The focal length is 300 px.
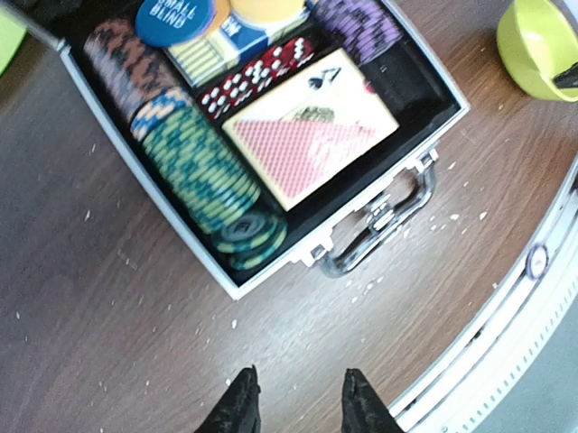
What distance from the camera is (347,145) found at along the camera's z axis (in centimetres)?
18.0

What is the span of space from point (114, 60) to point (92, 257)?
13.5cm

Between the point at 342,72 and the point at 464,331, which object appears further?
the point at 464,331

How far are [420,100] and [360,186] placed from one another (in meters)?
0.09

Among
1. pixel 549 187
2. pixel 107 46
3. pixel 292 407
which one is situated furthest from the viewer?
pixel 549 187

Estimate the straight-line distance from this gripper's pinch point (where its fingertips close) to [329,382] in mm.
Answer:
147

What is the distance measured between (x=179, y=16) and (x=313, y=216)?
0.15 m

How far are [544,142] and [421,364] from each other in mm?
257

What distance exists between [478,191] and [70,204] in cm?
32.3

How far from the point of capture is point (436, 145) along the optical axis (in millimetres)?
217

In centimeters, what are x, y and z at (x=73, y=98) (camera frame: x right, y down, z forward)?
(-16.8, -9.5, 17.3)

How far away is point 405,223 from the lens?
21.0 centimetres

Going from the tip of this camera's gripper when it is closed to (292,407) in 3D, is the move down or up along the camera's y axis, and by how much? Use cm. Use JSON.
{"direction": "down", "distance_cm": 9.5}

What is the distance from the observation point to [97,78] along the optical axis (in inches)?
5.69

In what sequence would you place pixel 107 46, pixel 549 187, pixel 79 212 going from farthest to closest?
pixel 549 187 > pixel 79 212 > pixel 107 46

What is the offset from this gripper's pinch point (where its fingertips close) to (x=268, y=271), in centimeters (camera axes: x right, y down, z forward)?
(-1.7, -2.7, 7.8)

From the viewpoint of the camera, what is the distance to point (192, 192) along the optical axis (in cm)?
15.3

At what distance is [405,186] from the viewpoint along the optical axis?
0.704 feet

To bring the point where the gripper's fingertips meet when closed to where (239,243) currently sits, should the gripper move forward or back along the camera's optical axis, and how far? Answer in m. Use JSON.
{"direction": "forward", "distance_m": 0.069}

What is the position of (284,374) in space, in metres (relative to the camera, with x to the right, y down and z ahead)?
(-0.009, 0.114, 0.213)

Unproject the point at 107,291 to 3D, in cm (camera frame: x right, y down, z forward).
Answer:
(-13.8, 4.8, 18.9)

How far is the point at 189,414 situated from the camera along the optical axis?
205 mm

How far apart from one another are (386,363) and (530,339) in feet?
0.61

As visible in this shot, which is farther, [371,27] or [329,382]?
[329,382]

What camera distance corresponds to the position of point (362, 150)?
18.1 cm

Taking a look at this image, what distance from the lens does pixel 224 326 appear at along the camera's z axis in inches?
8.01

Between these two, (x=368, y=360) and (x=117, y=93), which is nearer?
(x=117, y=93)
